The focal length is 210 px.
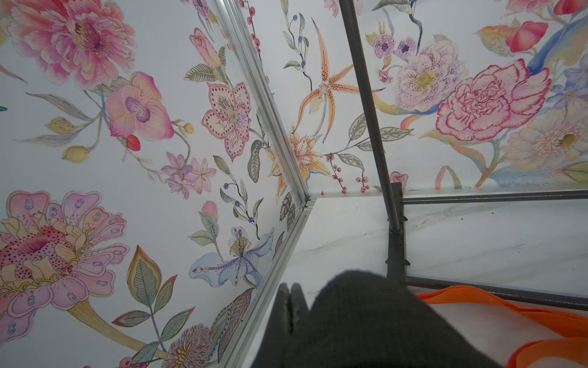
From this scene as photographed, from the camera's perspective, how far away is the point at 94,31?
269 millimetres

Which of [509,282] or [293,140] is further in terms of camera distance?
[293,140]

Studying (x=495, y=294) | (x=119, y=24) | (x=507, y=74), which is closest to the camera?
(x=495, y=294)

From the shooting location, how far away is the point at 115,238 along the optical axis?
0.28 meters

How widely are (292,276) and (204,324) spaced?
180mm

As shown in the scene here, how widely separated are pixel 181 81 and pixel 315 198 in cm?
44.4

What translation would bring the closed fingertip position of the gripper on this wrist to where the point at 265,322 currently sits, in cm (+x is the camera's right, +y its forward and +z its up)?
(-4.6, 27.5, -18.9)

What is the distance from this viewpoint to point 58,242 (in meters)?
0.23

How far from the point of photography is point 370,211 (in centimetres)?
49.2

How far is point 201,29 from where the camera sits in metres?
0.40

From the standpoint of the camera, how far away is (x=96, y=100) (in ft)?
0.88

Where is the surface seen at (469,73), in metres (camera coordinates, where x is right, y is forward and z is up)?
(0.321, 0.370, 0.178)

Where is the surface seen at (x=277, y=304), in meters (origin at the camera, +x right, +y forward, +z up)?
(-0.005, 0.081, -0.046)

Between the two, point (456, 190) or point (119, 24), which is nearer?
point (119, 24)

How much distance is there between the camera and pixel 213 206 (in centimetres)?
40.9

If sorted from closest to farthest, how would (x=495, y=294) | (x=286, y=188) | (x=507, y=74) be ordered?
(x=495, y=294) < (x=507, y=74) < (x=286, y=188)

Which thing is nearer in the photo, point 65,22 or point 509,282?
point 65,22

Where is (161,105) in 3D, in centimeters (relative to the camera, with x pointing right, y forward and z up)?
(-21.2, 33.6, 11.4)

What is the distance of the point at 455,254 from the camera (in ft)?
1.12

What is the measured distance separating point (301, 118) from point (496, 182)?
448 millimetres

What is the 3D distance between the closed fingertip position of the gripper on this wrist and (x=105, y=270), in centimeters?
30.4

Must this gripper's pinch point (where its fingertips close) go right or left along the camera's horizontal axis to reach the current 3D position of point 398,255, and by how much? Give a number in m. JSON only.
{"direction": "right", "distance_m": 0.184}

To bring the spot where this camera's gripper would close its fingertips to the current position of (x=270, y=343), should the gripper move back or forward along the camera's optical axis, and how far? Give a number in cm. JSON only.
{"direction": "back", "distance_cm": 3.2}

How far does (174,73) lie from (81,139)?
17.1 centimetres

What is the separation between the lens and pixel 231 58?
1.534ft

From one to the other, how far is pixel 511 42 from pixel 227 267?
2.048ft

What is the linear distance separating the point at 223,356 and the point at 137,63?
1.644 feet
